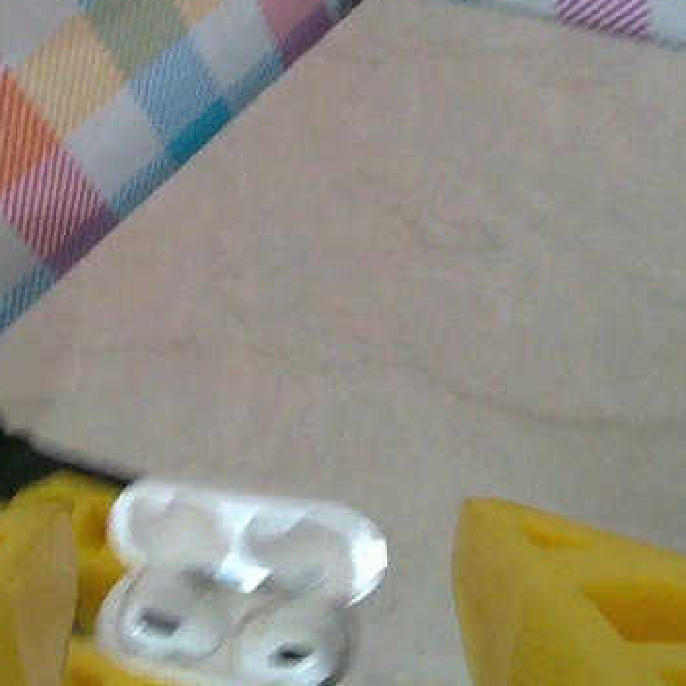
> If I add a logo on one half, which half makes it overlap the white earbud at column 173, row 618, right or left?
left
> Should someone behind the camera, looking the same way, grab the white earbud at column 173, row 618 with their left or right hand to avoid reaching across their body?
left
